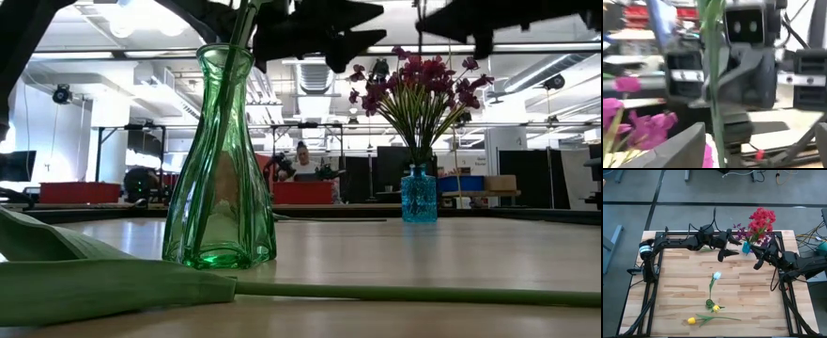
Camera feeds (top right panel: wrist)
> How far are the fingers' ends from the green stem at 715,92 in centimetres? Just the number.
6
